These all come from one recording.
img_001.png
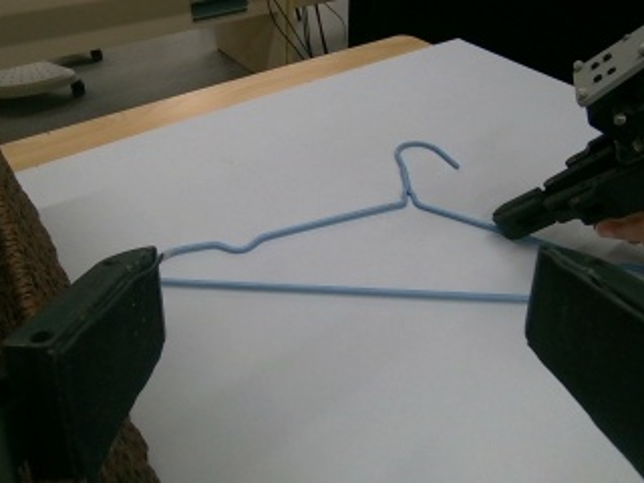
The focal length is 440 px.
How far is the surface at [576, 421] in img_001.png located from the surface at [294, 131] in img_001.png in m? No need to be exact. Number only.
0.34
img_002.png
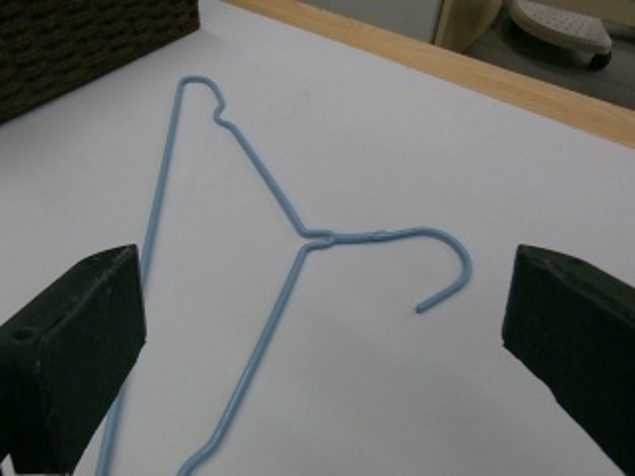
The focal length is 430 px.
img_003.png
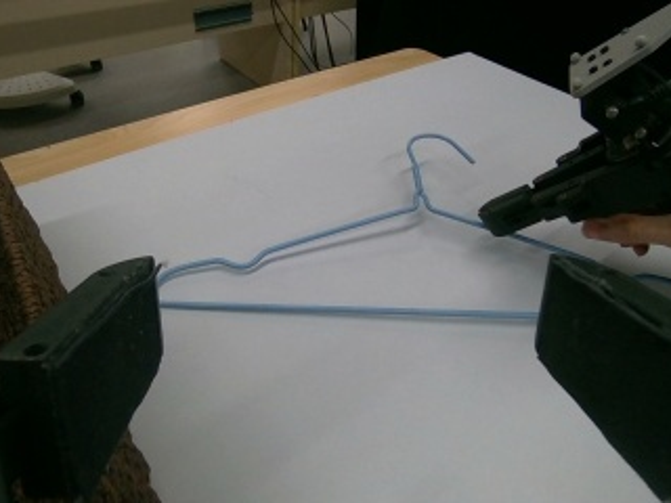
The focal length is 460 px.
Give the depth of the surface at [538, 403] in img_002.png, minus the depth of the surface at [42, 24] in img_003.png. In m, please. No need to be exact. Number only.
-0.93
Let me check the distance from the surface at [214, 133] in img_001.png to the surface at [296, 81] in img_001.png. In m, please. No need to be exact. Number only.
0.19
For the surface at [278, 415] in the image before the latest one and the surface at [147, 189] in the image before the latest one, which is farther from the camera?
surface at [147, 189] in the image before the latest one
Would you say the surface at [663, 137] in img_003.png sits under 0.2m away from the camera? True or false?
False.
